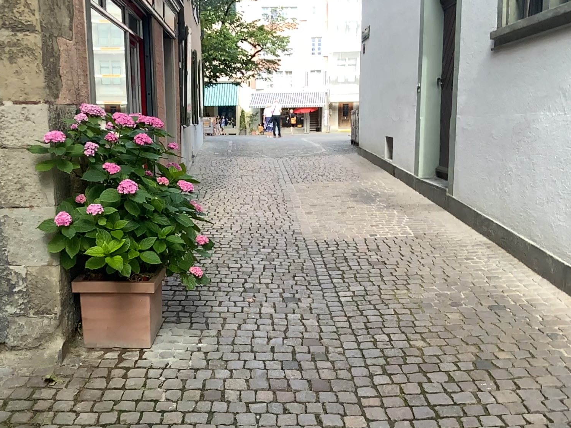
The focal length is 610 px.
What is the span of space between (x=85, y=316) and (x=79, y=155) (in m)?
0.92

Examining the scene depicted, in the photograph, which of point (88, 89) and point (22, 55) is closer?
point (22, 55)

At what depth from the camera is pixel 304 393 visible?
2.94 metres

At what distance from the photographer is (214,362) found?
3.22 meters

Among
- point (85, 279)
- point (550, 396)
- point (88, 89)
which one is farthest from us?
point (88, 89)

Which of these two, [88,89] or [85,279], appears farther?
[88,89]

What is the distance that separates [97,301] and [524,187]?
337 cm

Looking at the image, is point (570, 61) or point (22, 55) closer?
point (22, 55)

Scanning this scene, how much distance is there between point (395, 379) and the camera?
3.08 m

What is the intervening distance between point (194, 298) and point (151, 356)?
2.86 ft

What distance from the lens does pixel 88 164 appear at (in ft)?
10.2

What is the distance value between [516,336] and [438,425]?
1093 millimetres

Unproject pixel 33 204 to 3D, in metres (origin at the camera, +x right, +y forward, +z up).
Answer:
(-1.27, 3.03, 0.05)

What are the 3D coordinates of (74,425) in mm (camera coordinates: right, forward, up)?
(-904, 2575, -906)

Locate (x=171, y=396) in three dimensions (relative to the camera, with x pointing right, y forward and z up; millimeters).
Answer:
(-534, 2847, -858)

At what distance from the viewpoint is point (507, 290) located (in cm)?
430

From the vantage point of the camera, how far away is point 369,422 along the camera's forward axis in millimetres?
2704

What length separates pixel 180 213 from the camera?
3.36 meters

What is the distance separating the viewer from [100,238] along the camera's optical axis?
3010mm

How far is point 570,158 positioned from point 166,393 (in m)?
3.02

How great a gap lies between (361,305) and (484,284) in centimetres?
97

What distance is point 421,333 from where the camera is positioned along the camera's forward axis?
142 inches

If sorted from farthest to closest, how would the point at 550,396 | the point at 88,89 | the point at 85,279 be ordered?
the point at 88,89
the point at 85,279
the point at 550,396
